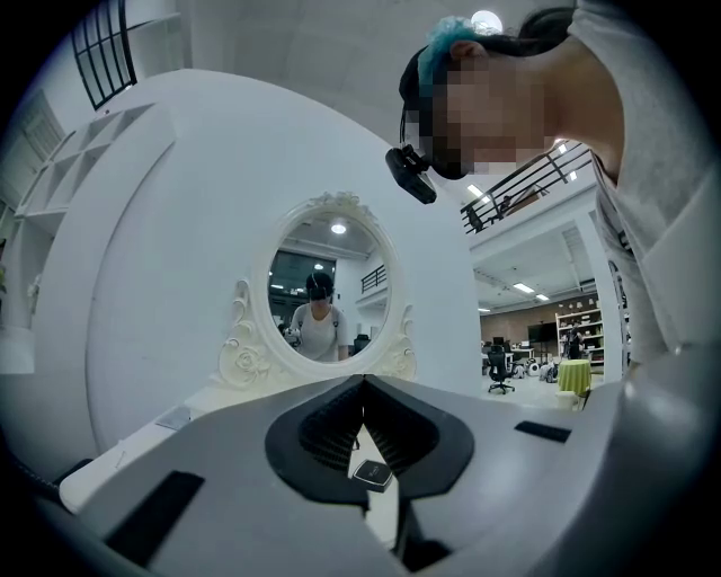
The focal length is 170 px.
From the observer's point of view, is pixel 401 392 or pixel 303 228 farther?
pixel 303 228

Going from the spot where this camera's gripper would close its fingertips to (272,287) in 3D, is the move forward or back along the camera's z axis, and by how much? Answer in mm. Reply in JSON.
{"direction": "forward", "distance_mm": 385}

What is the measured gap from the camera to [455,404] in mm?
62

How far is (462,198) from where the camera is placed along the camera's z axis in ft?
13.694

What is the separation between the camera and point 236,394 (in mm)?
356

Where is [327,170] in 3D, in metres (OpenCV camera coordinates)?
(-0.149, -0.535, 0.660)

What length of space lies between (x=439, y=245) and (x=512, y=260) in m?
3.167

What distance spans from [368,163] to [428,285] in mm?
721

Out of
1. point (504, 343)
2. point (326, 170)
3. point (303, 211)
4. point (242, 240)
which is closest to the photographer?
point (242, 240)

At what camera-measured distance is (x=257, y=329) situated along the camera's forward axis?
0.429m

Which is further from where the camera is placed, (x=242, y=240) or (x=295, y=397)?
(x=242, y=240)

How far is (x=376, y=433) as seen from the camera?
0.271 feet

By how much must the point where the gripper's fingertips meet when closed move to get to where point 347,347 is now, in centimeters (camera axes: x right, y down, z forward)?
(-5.2, 13.8, 43.7)

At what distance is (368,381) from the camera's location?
0.319 feet

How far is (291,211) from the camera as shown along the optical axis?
0.549m

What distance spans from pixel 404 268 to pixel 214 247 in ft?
2.335

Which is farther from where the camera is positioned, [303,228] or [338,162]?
[338,162]

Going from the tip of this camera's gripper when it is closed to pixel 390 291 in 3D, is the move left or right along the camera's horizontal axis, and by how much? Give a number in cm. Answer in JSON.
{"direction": "right", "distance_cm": 11.0}

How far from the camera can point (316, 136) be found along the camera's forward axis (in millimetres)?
693

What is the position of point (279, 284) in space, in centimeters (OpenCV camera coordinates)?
(-25.8, -1.8, 51.3)

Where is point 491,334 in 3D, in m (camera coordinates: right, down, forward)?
(5.141, 1.727, 5.591)

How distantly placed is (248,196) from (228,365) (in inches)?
22.42

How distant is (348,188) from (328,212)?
6.72 inches

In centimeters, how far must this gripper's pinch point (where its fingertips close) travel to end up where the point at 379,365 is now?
49.4

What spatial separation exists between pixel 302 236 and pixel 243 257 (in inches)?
8.49

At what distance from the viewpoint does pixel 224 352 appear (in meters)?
0.377

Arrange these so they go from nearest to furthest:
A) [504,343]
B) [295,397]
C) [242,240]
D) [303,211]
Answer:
[295,397]
[242,240]
[303,211]
[504,343]
